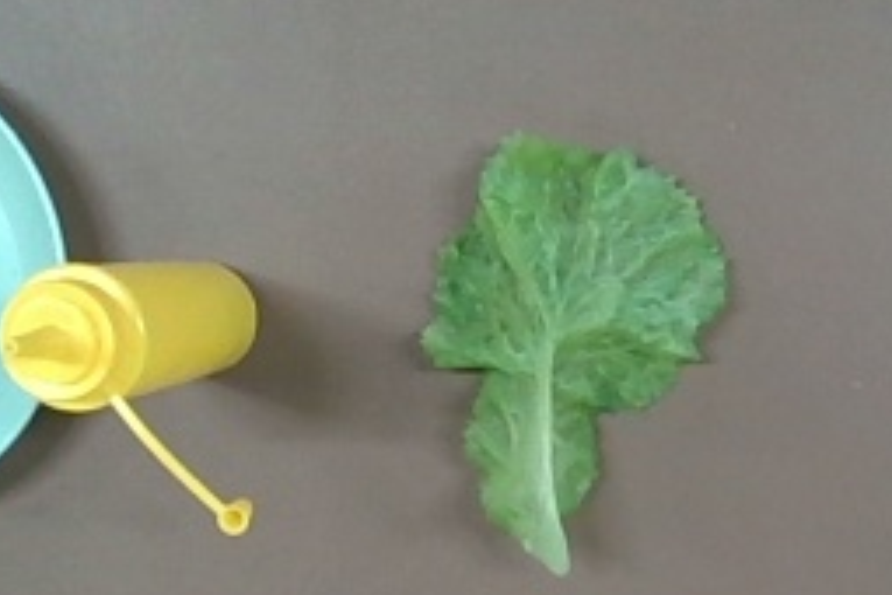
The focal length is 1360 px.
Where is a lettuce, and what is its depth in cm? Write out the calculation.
Pixel: (571, 306)
Endpoints: (470, 459), (649, 166)
Apparent span = √((649 - 470)² + (459 - 166)²) = 343 px
Physical span ≈ 14.0 cm
Depth = focal length × physical span / apparent span = 1360 × 14.0 / 343 = 55.5 cm
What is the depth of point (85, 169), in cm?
56.5
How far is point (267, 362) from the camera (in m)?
0.57
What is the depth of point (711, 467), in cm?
57.6
